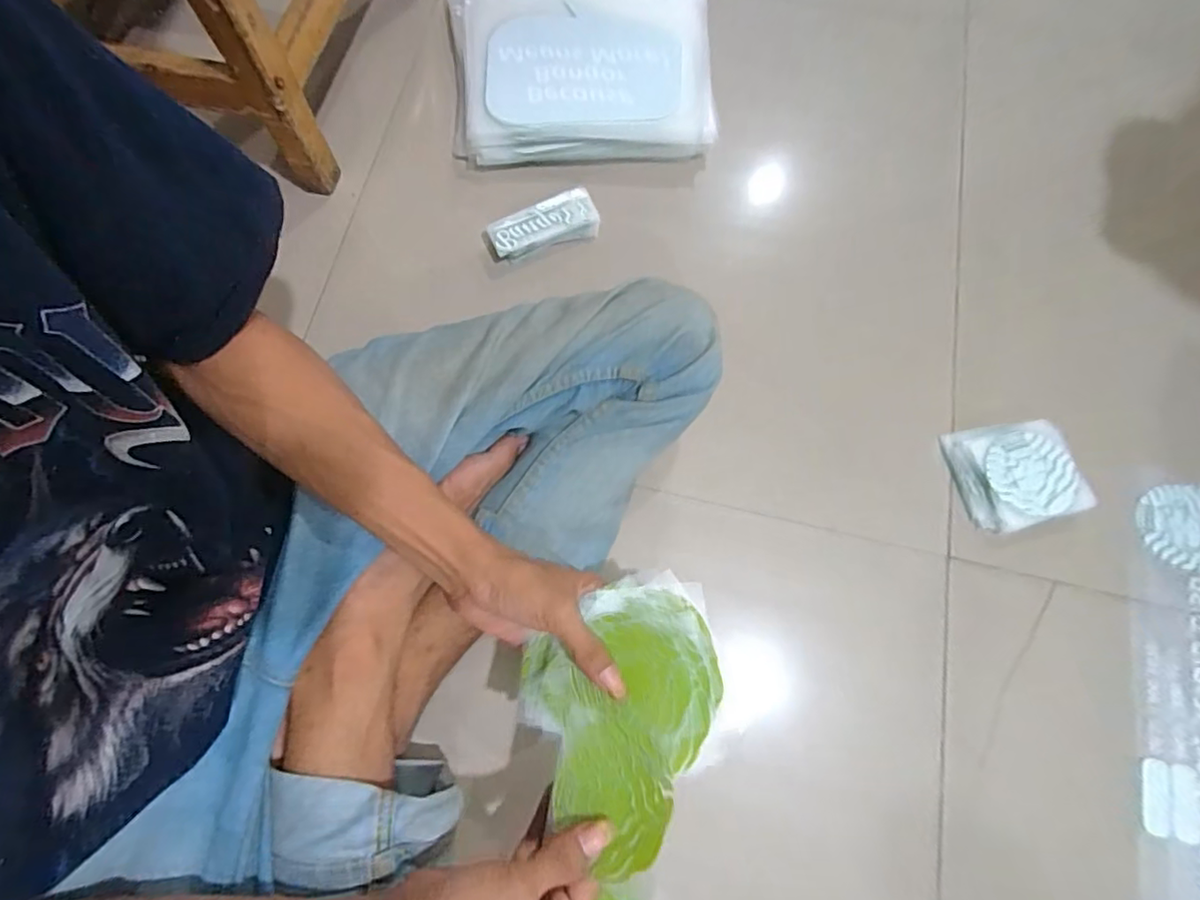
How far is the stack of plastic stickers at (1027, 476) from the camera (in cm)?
49.4
